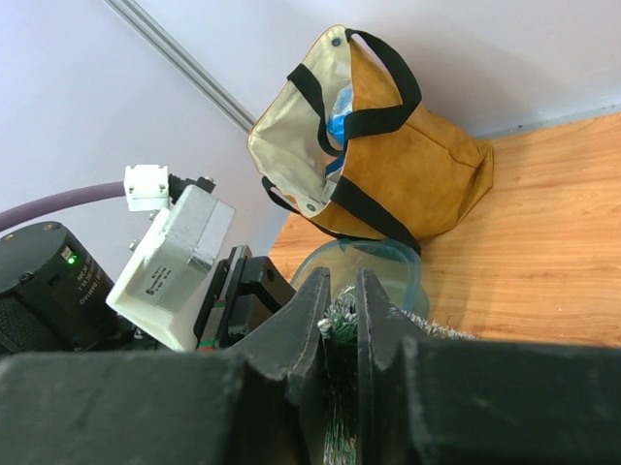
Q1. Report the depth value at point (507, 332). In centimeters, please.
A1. Depth: 47.5 cm.

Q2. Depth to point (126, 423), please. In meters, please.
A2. It's roughly 0.032 m from the lens.

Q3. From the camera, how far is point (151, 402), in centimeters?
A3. That's 3.3 cm.

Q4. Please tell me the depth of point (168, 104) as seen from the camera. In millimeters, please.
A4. Approximately 904 mm.

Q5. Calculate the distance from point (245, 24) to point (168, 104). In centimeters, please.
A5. Looks like 25.4 cm.

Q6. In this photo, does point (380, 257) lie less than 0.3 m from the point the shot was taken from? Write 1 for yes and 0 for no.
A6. 0

